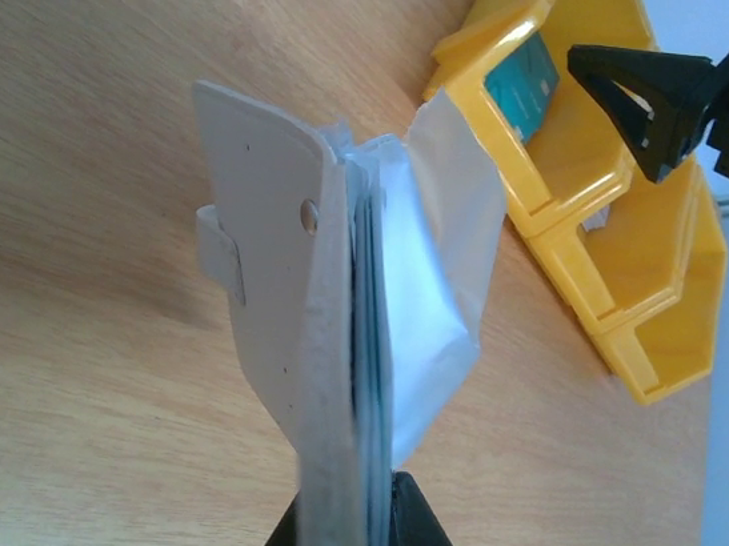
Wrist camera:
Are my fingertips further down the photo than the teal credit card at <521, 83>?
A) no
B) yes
B
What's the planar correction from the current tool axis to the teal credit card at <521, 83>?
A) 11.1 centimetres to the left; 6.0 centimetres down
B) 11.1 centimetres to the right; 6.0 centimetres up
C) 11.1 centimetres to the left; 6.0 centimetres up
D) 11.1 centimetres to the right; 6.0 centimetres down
B
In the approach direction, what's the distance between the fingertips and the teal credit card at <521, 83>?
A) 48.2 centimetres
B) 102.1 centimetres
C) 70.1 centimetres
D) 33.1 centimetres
D
